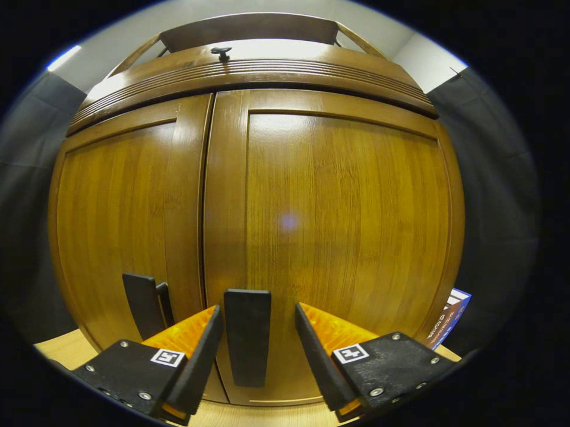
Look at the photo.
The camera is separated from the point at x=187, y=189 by fourteen centimetres.
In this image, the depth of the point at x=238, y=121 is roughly fifteen centimetres.
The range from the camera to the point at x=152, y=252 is fourteen centimetres.
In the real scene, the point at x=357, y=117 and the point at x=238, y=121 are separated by twelve centimetres, point to point.
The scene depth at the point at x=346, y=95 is sixteen centimetres.
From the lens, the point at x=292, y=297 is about fifteen centimetres away.
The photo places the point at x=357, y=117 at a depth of sixteen centimetres.
